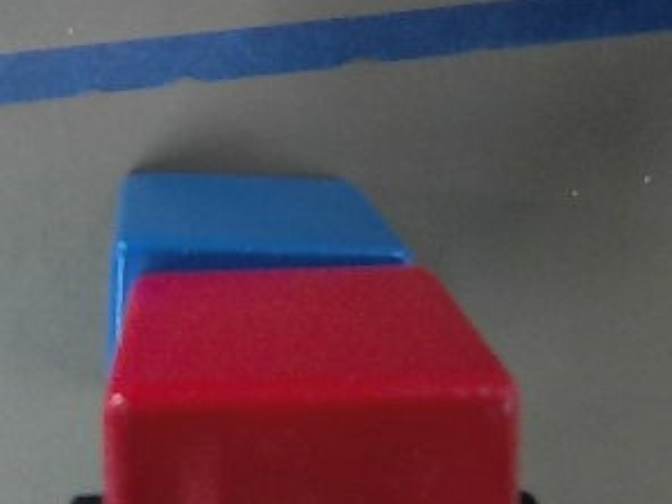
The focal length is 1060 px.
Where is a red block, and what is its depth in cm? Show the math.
Pixel: (312, 421)
Endpoints: (107, 491), (516, 491)
Apparent size = 516 - 107 = 409 px
True size ≈ 5.0 cm
Distance from the camera = focal length * true size / apparent size = 1060 * 5.0 / 409 = 13.0 cm
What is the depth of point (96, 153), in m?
0.213
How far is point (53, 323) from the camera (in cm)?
22.1
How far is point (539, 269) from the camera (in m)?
0.225
